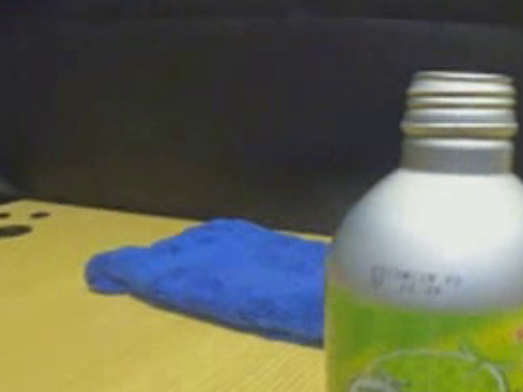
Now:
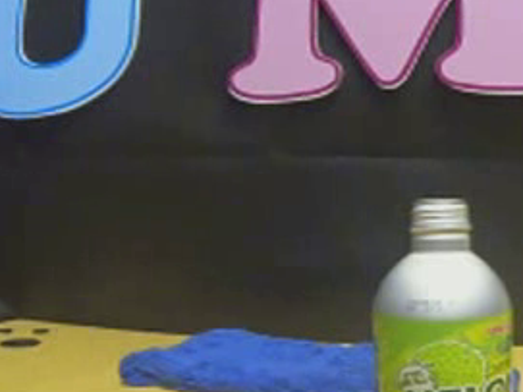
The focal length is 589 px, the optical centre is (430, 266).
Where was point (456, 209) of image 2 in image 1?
[497, 94]
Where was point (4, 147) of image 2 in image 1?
[0, 19]
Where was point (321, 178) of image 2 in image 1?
[353, 42]
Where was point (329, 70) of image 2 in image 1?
out of view
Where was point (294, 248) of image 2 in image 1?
[316, 125]
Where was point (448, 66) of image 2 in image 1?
out of view
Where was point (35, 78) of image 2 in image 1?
out of view
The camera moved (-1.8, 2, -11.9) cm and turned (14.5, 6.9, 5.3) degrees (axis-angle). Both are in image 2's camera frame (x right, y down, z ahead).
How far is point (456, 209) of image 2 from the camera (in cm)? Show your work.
Same point in image 1: (497, 94)
Lens distortion: too large to triangulate
Depth by eye ≈ 26.6 cm
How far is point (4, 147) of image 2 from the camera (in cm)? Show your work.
Same point in image 1: (0, 19)
Lens distortion: too large to triangulate
Depth by eye ≈ 57.4 cm
